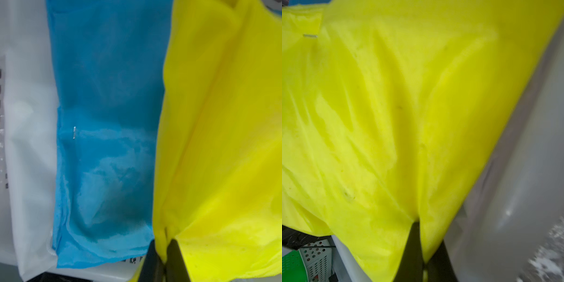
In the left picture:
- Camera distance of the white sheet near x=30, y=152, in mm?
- 147 mm.
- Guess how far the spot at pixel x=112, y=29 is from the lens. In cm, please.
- I'd estimate 11.7 cm.
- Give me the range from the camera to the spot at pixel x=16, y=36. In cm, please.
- 12.4 cm from the camera.
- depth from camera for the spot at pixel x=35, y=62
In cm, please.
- The spot at pixel x=35, y=62 sits about 12.9 cm away.
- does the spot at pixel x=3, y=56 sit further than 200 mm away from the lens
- no
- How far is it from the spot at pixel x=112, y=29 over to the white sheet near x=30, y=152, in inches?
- Best guess: 4.0 in.
